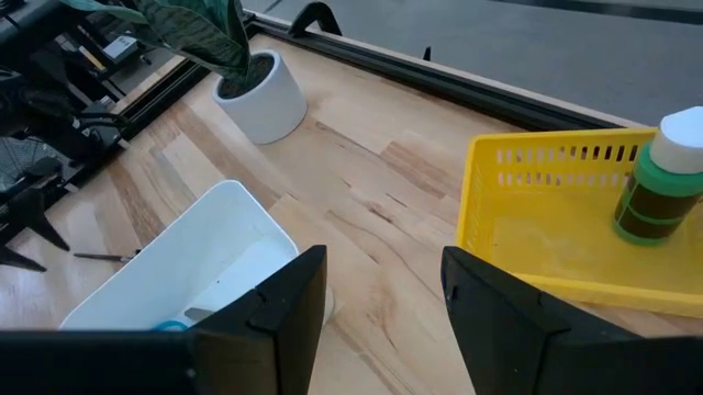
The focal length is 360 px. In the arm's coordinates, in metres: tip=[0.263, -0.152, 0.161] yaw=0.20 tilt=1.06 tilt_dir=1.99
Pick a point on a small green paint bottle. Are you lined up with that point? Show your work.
Small green paint bottle: at (661, 177)
Going straight down, the gripper lands at: (461, 378)
Offset right in the image ≈ 0.129 m
Offset up in the image ≈ 0.076 m
Image right, in the arm's axes = (cos(yaw), sin(yaw)) = (cos(0.20), sin(0.20)) = (0.980, 0.199)
Image up, in the arm's axes = (-sin(yaw), cos(yaw)) = (-0.199, 0.980)
Move = offset right * image right + offset up * image up = 0.129 * (0.980, 0.199) + 0.076 * (-0.199, 0.980) = (0.111, 0.100) m
New position = tip + move = (0.263, -0.152) + (0.111, 0.100) = (0.374, -0.052) m
Distance to move = sqrt(0.111^2 + 0.100^2) = 0.149 m
Lined up (within 0.02 m)? 0.149 >= 0.02, so no
